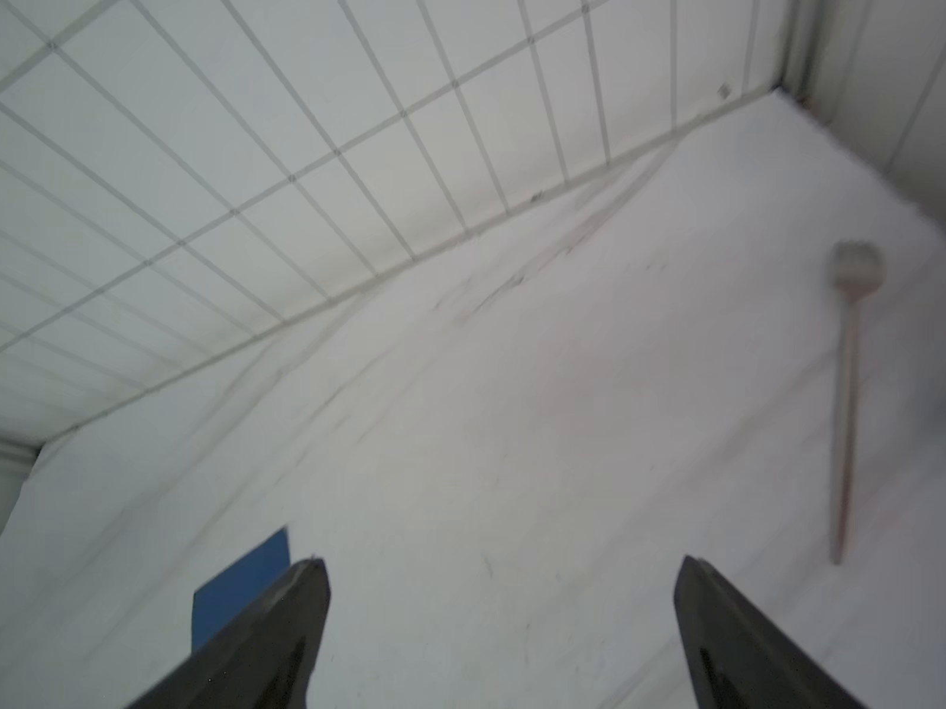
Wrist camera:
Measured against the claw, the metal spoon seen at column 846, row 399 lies right.
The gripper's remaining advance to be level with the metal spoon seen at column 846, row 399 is 16.6 centimeters.
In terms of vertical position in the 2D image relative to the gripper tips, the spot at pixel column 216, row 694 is further down.
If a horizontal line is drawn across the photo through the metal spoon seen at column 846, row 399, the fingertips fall below it.
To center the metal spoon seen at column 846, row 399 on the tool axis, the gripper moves 23.0 centimeters to the right and 5.7 centimeters down.
